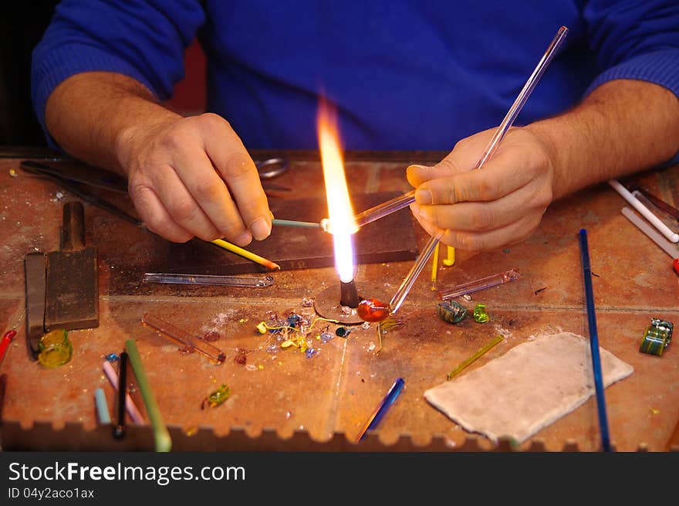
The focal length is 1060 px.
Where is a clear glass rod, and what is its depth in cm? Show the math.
Position in the image: (486, 156)
Opposite edges: (391, 309), (565, 26)
Size in pixels = √((565 - 391)² + (309 - 26)²) = 332 px
Real size ≈ 20.8 cm
Distance = focal length · real size / size in pixels = 1060 · 20.8 / 332 = 66.4 cm
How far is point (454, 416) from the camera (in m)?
0.60
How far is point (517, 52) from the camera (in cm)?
85.0
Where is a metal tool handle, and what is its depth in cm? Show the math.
Position in the image: (72, 227)
Opposite edges: (71, 250), (75, 201)
Size in pixels = √((75 - 71)² + (250 - 201)²) = 49 px
Real size ≈ 3.5 cm
Distance = focal length · real size / size in pixels = 1060 · 3.5 / 49 = 75.7 cm
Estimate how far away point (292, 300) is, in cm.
69.6
